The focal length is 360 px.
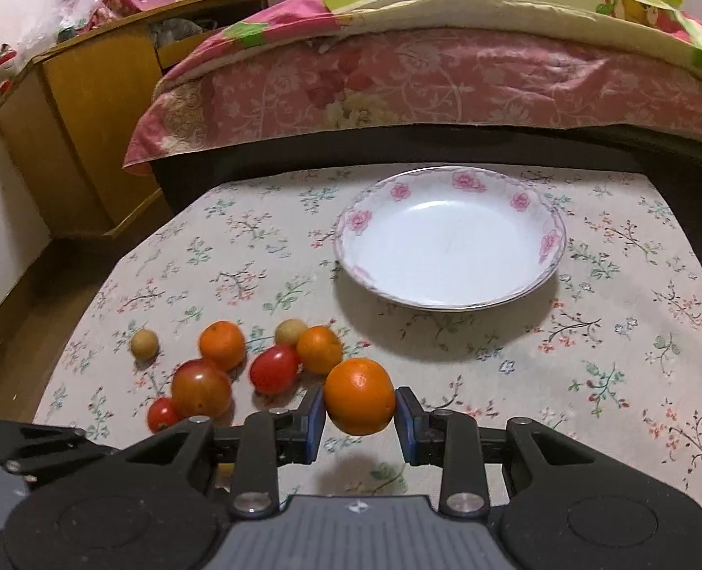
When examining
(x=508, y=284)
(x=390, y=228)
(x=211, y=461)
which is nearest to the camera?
(x=211, y=461)

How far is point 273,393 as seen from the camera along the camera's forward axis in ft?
0.716

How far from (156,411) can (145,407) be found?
4.3 cm

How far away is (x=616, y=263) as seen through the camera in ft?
0.798

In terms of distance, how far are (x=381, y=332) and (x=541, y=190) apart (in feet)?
0.780

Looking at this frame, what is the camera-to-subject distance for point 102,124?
66.7cm

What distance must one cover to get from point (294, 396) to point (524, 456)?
0.181 m

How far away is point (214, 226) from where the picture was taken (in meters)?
0.399

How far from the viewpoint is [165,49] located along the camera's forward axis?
770 mm

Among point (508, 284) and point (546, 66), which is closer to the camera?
point (508, 284)

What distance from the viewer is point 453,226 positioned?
12.02 inches

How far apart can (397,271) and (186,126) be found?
0.391 meters

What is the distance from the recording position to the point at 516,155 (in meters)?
0.358

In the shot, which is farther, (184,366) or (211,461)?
(184,366)

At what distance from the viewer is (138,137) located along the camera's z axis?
0.457m

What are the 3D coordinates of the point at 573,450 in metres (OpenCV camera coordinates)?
(0.050, 0.037, 0.064)

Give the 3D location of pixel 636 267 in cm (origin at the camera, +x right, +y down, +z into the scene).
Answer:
(24.0, -2.0, 23.6)

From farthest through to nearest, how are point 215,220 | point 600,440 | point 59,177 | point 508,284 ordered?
point 59,177 > point 215,220 > point 508,284 > point 600,440

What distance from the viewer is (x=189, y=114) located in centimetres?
43.8

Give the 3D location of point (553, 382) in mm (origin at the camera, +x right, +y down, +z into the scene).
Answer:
(125, 58, 192)

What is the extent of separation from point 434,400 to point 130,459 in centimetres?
17.7

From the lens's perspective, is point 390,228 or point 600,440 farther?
point 390,228

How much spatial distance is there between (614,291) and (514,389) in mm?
124
